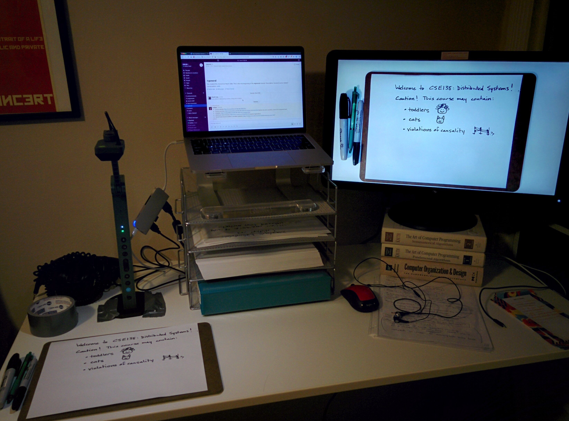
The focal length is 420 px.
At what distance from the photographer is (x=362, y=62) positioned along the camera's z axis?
104 centimetres

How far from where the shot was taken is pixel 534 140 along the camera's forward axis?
1.00 meters

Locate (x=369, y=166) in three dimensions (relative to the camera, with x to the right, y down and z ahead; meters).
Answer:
(0.22, -0.11, 1.11)

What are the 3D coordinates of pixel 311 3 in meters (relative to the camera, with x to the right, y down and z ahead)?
(0.07, -0.55, 1.12)

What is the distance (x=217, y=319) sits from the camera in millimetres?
927

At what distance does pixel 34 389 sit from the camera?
0.72m

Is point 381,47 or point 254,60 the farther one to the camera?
point 381,47

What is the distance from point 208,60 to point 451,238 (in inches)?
28.6

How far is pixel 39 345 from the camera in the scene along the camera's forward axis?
0.84 m

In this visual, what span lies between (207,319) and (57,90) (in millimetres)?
654

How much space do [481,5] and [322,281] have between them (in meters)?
0.93

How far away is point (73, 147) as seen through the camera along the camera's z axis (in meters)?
1.08

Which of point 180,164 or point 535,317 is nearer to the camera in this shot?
point 535,317

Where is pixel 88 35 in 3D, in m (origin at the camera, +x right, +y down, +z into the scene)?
(-0.47, -0.42, 1.01)

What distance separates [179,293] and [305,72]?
0.68m

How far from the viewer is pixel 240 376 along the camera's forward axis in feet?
2.50

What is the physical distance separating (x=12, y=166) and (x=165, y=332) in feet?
1.95

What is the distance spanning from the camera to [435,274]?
1.08 metres

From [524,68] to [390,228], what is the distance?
0.48m

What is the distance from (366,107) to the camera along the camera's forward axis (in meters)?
1.06
